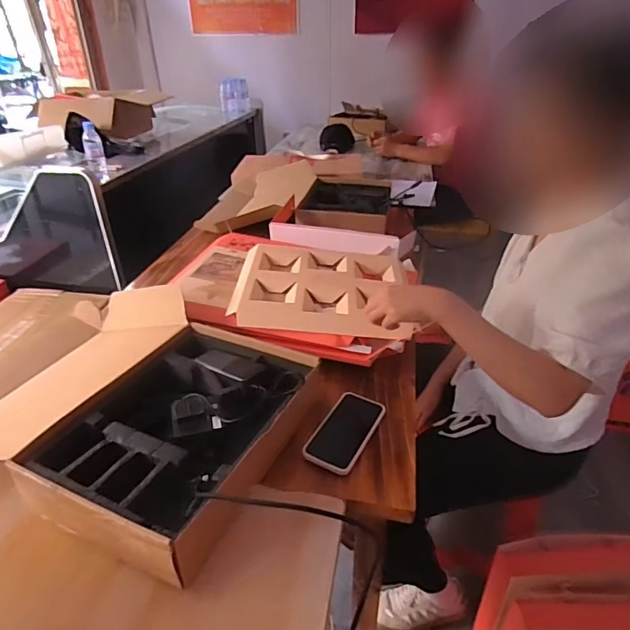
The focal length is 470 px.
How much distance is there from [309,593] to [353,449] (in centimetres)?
23.5

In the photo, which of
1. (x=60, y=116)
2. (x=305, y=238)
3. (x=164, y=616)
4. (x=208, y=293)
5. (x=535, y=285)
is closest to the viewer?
(x=164, y=616)

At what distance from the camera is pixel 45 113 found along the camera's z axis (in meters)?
2.086

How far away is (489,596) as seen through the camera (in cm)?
109.8

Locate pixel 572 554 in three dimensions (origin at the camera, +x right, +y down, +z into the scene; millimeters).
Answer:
(536, 498, 973)

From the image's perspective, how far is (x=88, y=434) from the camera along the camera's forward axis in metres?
0.644

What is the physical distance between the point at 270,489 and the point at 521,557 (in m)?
0.714

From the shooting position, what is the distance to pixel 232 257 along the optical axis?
1.115m

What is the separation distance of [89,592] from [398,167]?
2.260 metres

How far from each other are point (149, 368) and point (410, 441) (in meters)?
0.436

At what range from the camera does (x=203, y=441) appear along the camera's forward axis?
654 mm

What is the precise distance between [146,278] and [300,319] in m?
0.531

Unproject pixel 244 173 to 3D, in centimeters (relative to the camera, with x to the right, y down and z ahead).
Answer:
(-27.5, -55.1, 182.1)

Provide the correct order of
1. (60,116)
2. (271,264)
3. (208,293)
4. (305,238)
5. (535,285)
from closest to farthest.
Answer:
(535,285) < (208,293) < (271,264) < (305,238) < (60,116)

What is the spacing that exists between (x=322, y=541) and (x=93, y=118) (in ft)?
7.210

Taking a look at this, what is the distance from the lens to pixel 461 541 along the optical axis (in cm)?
133.7

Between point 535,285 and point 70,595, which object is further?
point 535,285

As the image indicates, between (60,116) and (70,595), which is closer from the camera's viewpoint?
(70,595)

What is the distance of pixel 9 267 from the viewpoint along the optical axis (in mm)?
1899

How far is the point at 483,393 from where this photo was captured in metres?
0.975

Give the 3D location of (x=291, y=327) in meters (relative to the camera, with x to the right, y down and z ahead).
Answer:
(-0.045, 0.024, 0.895)

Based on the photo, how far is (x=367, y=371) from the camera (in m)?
0.873
